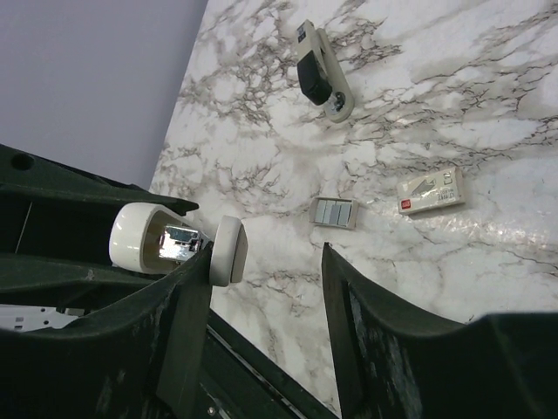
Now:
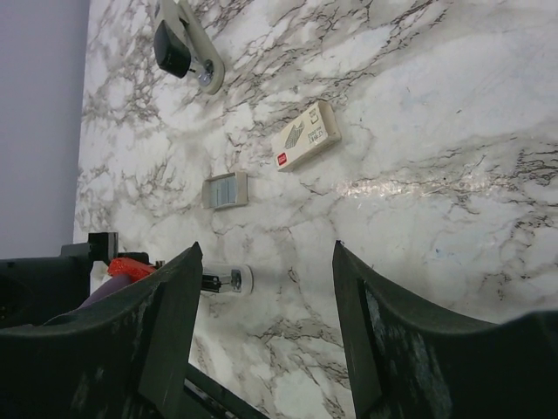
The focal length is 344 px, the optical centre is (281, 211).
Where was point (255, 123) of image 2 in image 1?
[378, 162]
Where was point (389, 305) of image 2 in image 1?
on the gripper
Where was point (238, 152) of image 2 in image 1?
[353, 181]
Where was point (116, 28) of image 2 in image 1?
[236, 28]
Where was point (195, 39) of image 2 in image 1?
[329, 69]
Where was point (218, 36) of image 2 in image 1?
[353, 72]
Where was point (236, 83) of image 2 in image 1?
[364, 121]
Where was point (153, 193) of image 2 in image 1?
[248, 190]
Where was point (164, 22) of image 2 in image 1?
[312, 52]
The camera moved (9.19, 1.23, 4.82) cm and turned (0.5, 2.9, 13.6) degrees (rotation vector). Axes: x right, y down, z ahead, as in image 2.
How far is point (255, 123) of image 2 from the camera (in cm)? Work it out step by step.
In image 1: (378, 162)
Lens distortion: small
Without the rotation = (378, 162) rotated by (-0.5, -2.9, -13.6) degrees = (346, 146)
Shift in x = 346 − 255 = 91 px
Pixels from centre = 346 − 281 = 65 px
Depth = (focal length × move right − pixels from centre × move ahead) / shift = (344 × 9.19 − 65 × 4.82) / 91 = (3161.36 − 313.3) / 91 = 2848.06 / 91 = 31.3 cm
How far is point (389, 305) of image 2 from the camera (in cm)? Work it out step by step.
In image 1: it moves with the camera, so can't triangulate
Estimated depth ≈ 8.4 cm
